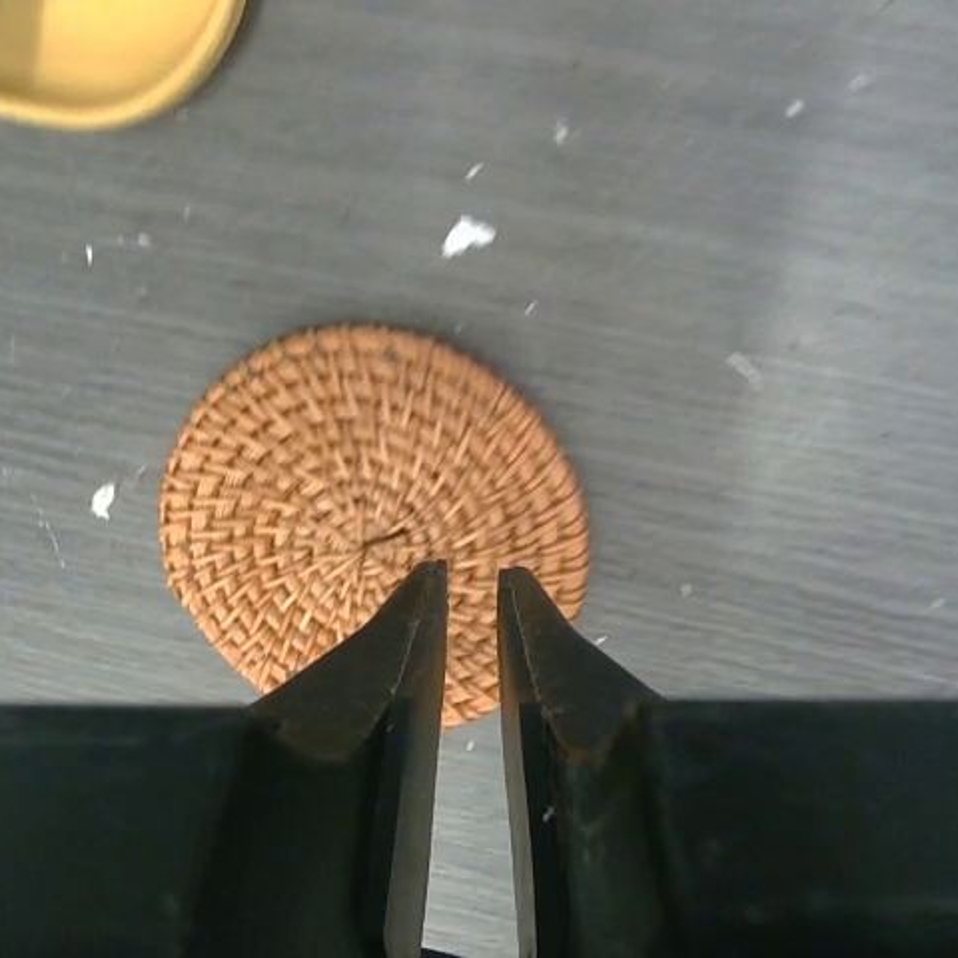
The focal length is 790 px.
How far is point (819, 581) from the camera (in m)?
0.177
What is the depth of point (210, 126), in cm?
16.0
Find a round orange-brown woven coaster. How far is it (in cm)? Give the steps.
Location: (358, 454)
Endpoints: (165, 479), (587, 558)
Apparent size = √((587 - 165)² + (558 - 479)²) = 429 px
Real size ≈ 9.8 cm
Depth = focal length · real size / apparent size = 790 · 9.8 / 429 = 18.0 cm
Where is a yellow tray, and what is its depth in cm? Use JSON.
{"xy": [82, 64], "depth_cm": 15.6}
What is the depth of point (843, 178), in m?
0.152
